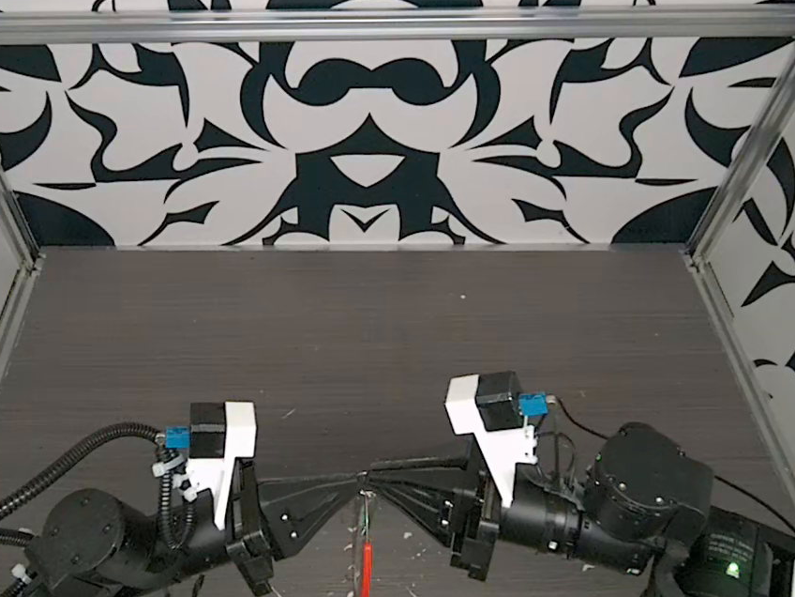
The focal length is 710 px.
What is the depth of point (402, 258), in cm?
126.3
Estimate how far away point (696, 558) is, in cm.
47.8
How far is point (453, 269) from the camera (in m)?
1.260
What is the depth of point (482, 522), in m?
0.478
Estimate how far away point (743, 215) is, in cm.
116.7
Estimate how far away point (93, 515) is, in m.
0.481
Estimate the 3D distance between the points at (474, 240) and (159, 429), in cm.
87.6
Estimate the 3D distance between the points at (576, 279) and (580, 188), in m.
0.163
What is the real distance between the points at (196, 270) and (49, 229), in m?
0.268
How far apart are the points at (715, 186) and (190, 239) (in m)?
0.895
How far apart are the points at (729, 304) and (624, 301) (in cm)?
18.1
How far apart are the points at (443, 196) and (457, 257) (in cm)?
11.8
